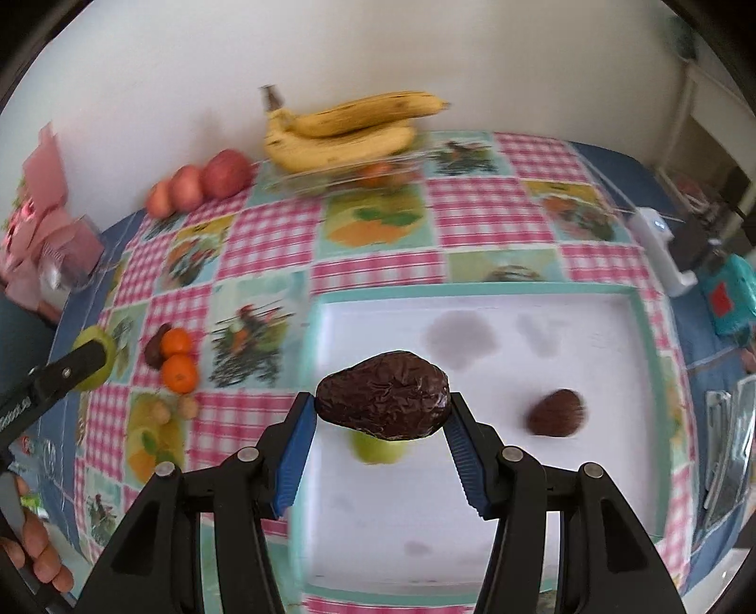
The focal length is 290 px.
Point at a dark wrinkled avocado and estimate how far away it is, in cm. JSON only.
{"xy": [395, 395], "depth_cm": 9.7}
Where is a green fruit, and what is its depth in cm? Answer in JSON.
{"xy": [371, 450], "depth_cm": 16.5}
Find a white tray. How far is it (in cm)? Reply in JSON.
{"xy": [390, 533], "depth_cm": 16.5}
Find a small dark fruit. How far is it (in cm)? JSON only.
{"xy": [557, 414], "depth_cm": 15.8}
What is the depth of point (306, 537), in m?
0.161
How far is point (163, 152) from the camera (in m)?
0.346
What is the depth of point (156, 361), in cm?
23.6
